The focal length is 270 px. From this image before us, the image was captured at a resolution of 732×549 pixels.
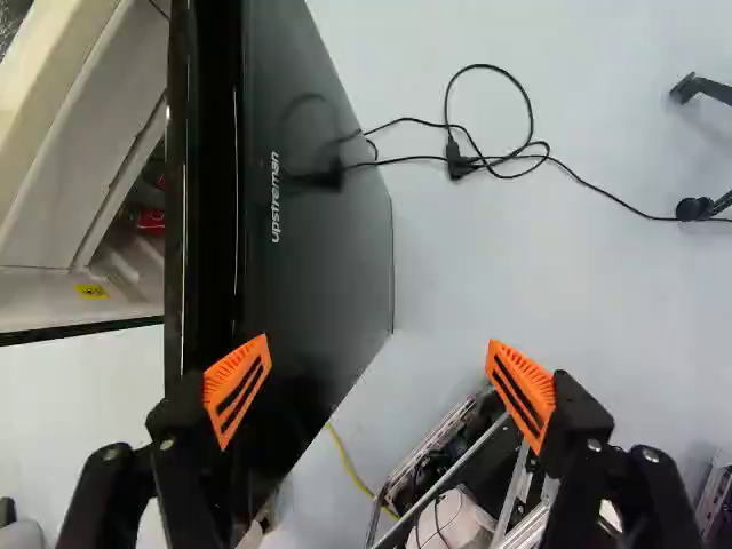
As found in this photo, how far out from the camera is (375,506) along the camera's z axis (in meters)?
0.784

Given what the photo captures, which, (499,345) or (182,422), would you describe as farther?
(499,345)

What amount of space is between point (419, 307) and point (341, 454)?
0.585 metres

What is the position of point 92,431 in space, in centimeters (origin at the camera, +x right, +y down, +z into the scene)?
(-124.6, 63.8, 115.3)

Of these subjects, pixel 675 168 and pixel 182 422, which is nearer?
pixel 182 422

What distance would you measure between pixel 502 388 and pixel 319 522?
1.153 m

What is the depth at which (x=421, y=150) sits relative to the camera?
92.5 cm

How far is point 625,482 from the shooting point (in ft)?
0.329

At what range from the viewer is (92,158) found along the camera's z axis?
0.291 metres

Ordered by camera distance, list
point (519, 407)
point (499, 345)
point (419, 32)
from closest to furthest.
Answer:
point (519, 407) < point (499, 345) < point (419, 32)

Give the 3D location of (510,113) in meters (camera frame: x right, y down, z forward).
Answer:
(0.432, -0.557, 0.878)

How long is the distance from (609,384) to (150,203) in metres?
1.292

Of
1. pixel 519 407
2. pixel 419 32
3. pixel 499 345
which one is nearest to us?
pixel 519 407

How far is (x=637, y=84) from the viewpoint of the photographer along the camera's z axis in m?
0.814

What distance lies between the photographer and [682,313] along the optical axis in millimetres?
802

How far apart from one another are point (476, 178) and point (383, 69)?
511 millimetres

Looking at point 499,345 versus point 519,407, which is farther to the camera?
point 499,345

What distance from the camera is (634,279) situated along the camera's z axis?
82.3cm

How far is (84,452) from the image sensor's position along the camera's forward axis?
1163 millimetres

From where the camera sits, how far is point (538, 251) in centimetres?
86.6

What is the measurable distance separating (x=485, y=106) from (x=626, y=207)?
0.539 m

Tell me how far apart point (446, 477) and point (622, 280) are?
77.7cm

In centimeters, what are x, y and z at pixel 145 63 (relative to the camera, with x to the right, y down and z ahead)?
(-24.9, -24.0, 28.4)
